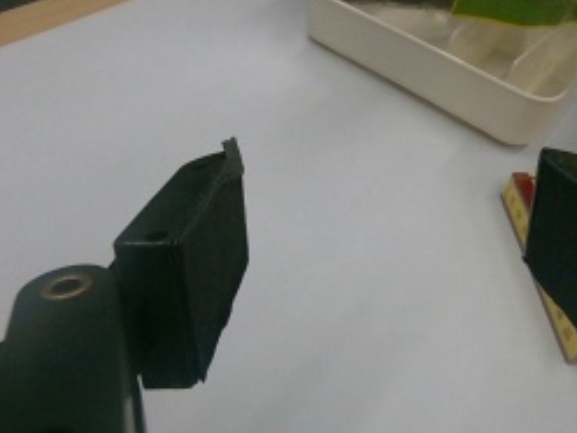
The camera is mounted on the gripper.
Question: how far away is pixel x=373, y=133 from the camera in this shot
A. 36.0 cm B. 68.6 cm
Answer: A.

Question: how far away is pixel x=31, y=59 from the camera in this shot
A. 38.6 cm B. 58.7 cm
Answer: A.

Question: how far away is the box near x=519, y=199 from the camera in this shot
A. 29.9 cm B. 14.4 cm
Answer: A.

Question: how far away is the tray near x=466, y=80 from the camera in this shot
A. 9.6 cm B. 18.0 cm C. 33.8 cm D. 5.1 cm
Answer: C.

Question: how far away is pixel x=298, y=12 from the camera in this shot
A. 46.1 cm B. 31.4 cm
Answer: A.

